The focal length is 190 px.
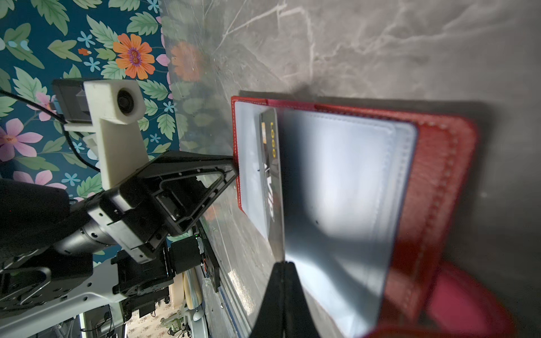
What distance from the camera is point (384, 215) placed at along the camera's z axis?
0.070 metres

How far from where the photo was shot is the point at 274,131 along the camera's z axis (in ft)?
0.355

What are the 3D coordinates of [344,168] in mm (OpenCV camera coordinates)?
(26, 2, 82)

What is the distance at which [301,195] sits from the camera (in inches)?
4.25

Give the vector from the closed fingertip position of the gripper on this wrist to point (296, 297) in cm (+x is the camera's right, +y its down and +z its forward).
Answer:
(0.6, -0.4, -2.5)

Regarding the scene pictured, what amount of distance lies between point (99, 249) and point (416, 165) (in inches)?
10.99

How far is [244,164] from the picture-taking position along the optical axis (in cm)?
15.4

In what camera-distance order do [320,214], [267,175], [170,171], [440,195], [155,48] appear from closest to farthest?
[440,195] < [320,214] < [267,175] < [170,171] < [155,48]

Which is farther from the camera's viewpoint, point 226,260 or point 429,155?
point 226,260

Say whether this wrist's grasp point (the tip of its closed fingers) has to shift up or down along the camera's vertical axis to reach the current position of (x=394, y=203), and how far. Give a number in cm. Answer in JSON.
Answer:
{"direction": "up", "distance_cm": 3.7}

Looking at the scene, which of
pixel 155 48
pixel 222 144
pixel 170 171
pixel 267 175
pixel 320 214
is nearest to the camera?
pixel 320 214

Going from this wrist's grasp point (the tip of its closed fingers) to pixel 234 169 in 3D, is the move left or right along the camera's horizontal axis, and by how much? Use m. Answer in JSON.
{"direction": "left", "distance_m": 0.043}

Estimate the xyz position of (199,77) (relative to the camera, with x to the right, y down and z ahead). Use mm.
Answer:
(-118, -113, 266)

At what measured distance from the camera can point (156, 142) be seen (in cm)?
61.5

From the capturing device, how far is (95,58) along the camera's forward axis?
0.490 m

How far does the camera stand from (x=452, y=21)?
1.98 inches

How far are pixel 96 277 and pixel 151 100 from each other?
1.486 ft

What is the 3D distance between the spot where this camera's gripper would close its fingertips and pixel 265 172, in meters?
0.055

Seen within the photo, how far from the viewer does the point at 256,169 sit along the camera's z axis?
0.443 feet

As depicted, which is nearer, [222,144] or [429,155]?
[429,155]

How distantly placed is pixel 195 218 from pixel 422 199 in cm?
18.5

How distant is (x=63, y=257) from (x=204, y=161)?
0.170 m

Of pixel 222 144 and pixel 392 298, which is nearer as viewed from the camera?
pixel 392 298

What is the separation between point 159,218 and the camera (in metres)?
0.174

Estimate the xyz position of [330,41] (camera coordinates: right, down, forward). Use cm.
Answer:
(2.0, -4.9, 8.2)

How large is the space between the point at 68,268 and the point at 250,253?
0.177 m

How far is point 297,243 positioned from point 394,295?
2.19 inches
